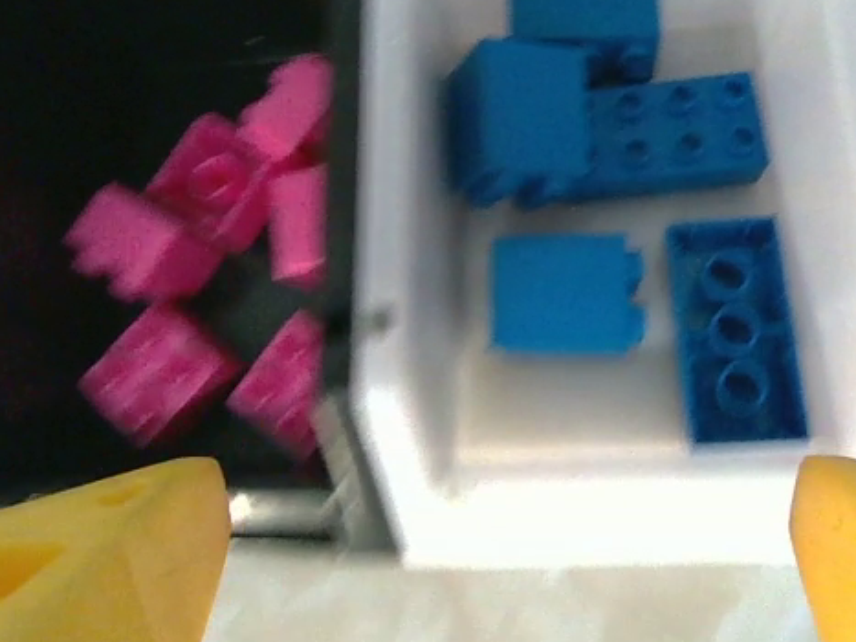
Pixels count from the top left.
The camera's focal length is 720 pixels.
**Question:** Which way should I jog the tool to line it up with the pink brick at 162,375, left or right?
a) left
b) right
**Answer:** a

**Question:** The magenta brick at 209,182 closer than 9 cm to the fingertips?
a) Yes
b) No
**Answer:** b

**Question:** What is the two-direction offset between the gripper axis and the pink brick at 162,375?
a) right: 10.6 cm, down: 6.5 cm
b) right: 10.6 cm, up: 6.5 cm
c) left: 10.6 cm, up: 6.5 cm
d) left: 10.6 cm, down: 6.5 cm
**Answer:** d

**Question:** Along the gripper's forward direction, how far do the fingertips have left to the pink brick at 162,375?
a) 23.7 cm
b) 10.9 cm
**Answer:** b

